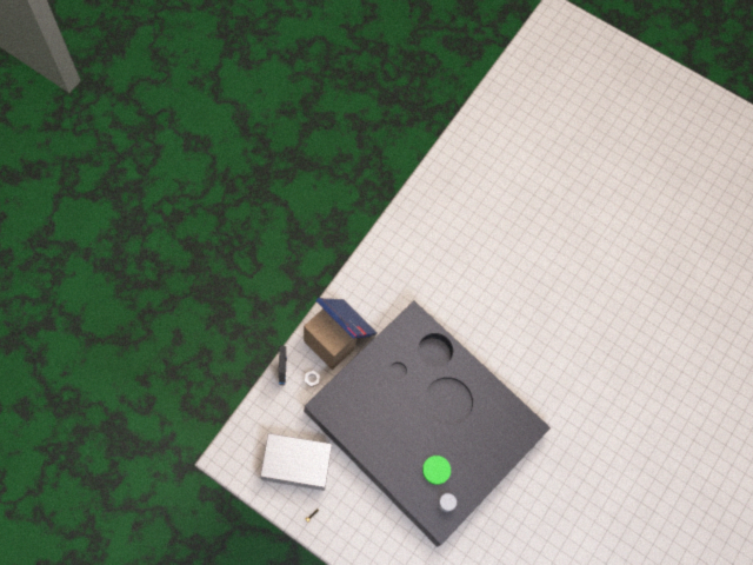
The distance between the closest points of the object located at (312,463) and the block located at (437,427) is 0.007 m.
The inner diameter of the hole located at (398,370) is 0.020 m.
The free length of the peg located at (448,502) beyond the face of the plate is 0.017 m.
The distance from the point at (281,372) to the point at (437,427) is 0.182 m.
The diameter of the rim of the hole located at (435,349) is 0.040 m.
